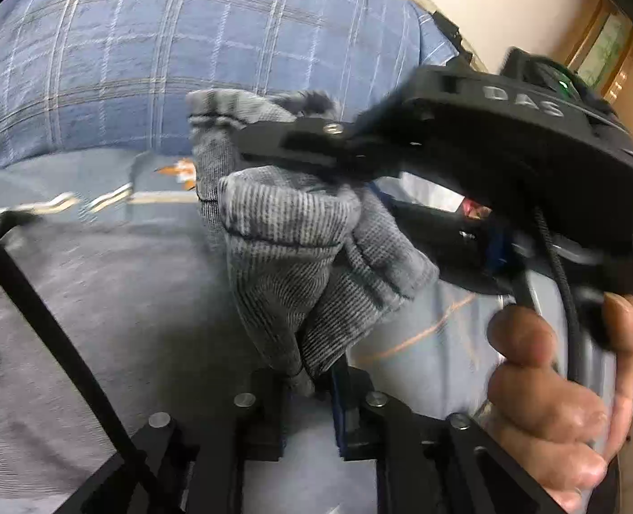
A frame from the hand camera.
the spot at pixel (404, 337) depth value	28 centimeters.
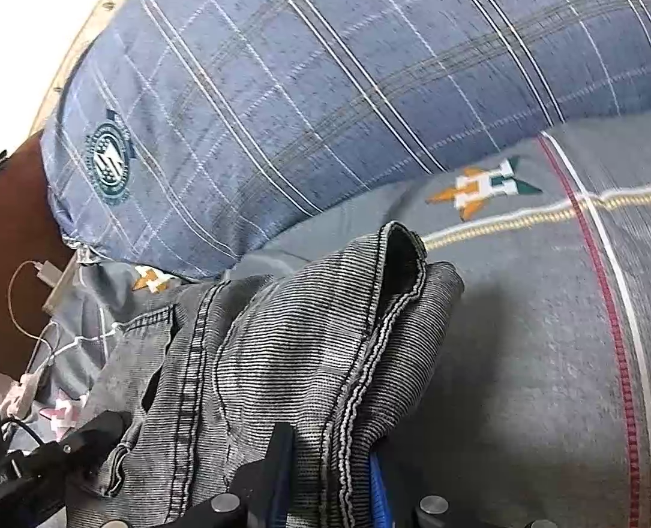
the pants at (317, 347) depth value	12 centimeters.
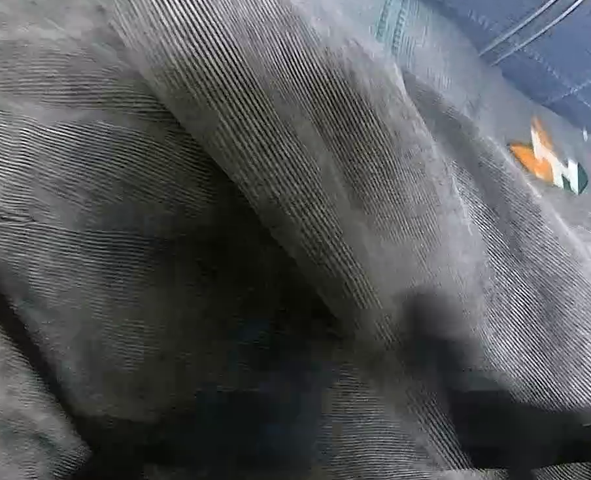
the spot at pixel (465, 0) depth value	19 centimeters.
